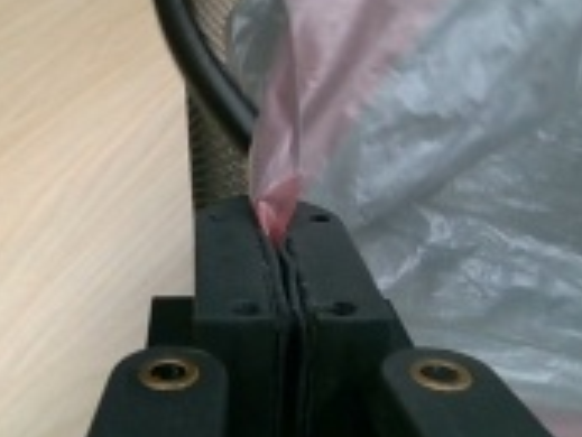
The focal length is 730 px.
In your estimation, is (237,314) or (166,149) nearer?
(237,314)

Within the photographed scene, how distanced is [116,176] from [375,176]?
32.8 centimetres

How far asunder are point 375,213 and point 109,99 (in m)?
0.375

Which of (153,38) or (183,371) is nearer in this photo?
(183,371)

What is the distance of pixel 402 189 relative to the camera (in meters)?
0.169

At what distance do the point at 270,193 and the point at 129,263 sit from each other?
12.79 inches

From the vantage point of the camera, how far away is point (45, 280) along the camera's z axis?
1.360 ft

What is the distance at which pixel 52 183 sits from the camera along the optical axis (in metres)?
0.454

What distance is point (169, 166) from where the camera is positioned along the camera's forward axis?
0.474 m

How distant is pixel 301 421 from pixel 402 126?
0.096 meters

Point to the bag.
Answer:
(563, 159)

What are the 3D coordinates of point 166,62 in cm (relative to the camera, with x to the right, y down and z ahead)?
(-9.2, -11.4, 52.7)

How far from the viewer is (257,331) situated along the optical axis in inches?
3.21

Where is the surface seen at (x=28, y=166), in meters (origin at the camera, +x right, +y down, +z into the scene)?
(-0.171, -0.034, 0.460)

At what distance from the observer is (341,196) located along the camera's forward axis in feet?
0.509

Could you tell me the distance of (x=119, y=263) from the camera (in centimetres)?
42.8

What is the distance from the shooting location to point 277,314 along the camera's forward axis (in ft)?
0.280

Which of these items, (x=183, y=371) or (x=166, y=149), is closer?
(x=183, y=371)
